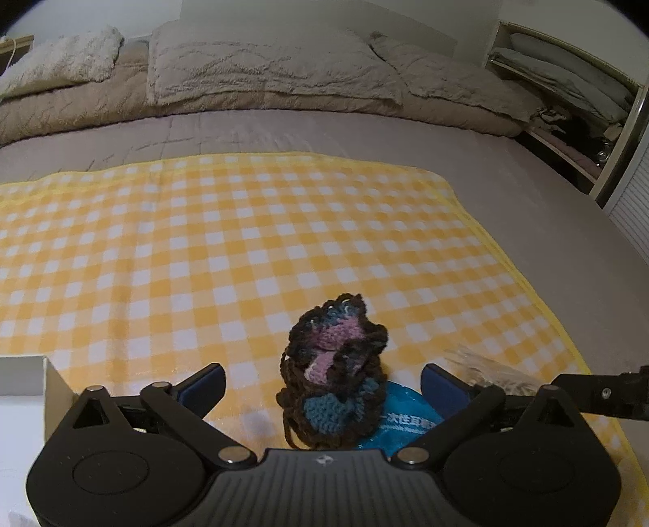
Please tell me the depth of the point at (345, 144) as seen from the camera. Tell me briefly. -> Around 54.0 centimeters.
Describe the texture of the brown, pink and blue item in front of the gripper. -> Knitted or crocheted yarn
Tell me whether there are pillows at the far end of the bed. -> Yes, there are pillows at the far end of the bed.
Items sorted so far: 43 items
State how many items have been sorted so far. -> 43 items
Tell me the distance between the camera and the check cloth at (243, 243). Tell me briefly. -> Its depth is about 29.8 centimeters.
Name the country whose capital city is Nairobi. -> Nairobi is the capital city of Kenya.
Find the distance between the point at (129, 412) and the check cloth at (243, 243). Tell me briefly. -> My estimate is 23.9 centimeters.
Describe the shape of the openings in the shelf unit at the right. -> Roughly rectangular
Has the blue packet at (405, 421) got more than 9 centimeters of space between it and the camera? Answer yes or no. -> Yes
